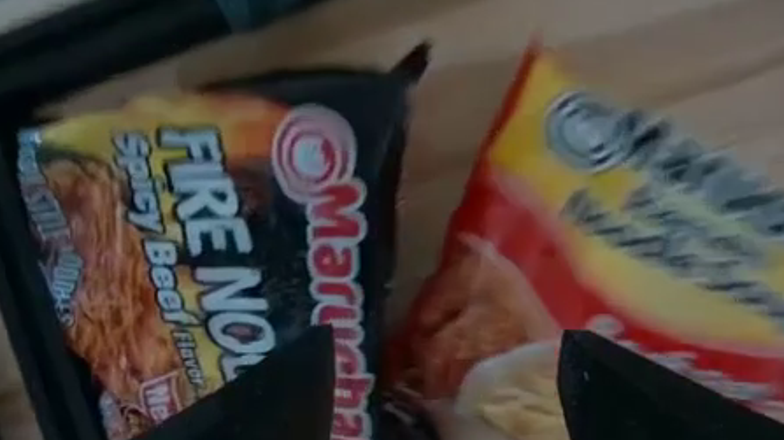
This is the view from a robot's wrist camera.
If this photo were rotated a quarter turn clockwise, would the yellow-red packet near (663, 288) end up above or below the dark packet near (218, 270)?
Below.
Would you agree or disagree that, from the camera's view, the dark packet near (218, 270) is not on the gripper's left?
Disagree.
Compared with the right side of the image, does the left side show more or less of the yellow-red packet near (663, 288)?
Less.
